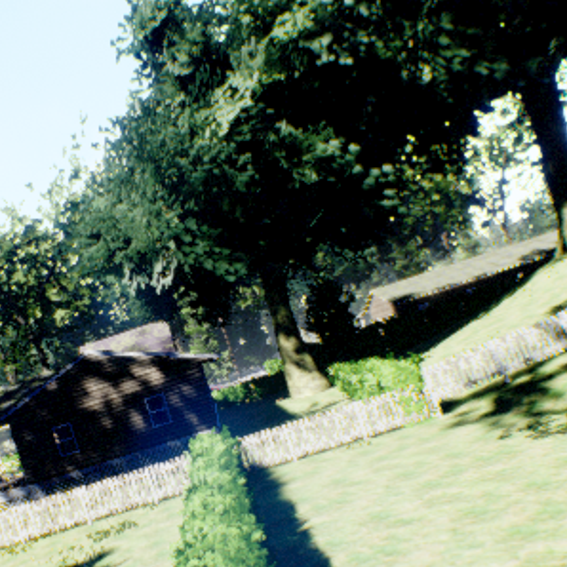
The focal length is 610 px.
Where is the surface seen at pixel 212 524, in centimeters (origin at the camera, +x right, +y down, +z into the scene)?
(-109, 368, 884)

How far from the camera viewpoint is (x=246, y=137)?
2833 centimetres

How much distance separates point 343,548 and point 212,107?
24520 mm

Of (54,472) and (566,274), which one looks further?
(566,274)

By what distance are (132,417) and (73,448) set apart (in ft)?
38.3

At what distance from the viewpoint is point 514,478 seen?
1312 cm

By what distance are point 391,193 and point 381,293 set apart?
40640mm

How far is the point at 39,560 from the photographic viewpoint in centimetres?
1643

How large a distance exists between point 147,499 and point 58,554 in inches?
205

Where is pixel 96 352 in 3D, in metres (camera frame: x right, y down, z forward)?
(-9.38, 3.49, 29.00)

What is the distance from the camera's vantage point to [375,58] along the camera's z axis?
31975mm

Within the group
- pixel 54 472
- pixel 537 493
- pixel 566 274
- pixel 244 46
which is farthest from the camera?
pixel 566 274

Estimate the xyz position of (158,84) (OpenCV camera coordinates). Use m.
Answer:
(-7.73, -11.60, 37.47)

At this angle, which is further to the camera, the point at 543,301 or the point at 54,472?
the point at 543,301

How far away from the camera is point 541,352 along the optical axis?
73.3ft

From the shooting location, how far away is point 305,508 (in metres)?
14.7

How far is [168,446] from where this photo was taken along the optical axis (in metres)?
29.4

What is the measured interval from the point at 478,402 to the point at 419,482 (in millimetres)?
8003

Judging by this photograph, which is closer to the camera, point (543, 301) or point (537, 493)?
point (537, 493)

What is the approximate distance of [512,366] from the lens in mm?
22150

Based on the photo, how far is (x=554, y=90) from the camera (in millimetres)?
38579

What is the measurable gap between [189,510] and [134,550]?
6475 mm

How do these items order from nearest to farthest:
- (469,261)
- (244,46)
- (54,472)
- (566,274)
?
(54,472)
(244,46)
(566,274)
(469,261)
